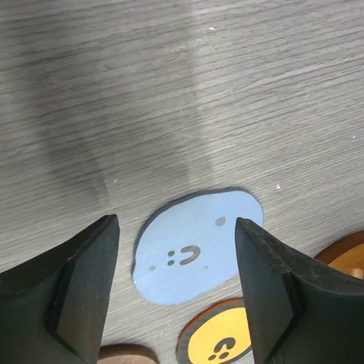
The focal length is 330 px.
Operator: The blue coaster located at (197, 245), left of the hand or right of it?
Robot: Hmm, right.
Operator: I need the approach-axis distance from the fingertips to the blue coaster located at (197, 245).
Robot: 0.6in more.
